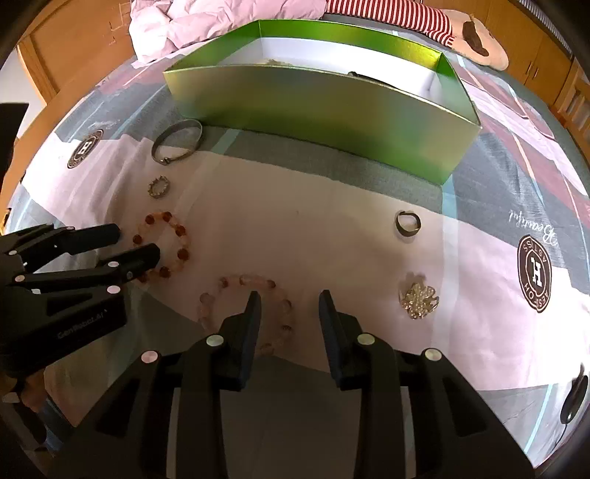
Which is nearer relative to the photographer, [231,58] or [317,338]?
[317,338]

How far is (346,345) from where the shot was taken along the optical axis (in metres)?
0.071

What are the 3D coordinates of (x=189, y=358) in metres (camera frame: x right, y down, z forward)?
(-0.034, 0.039, 0.063)

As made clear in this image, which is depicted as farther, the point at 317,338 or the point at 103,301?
the point at 317,338

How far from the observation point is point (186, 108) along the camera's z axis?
7.48 inches

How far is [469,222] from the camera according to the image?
0.497 feet

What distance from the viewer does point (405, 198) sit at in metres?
0.163

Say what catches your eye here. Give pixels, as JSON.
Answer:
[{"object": "dark ring", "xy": [407, 223]}, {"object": "pale bracelet", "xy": [246, 280]}]

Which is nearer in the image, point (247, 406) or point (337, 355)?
point (337, 355)

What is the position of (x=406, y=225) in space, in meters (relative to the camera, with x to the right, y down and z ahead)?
(0.084, -0.011, 0.153)

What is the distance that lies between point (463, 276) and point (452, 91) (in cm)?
18.2

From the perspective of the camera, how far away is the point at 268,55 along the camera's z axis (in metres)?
0.276

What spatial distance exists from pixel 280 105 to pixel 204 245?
0.408 ft

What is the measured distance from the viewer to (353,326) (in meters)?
0.083

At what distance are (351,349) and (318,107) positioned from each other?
0.160 meters

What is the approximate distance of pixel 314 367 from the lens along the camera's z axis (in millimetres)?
117

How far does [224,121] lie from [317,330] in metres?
0.201

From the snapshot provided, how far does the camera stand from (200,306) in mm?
134
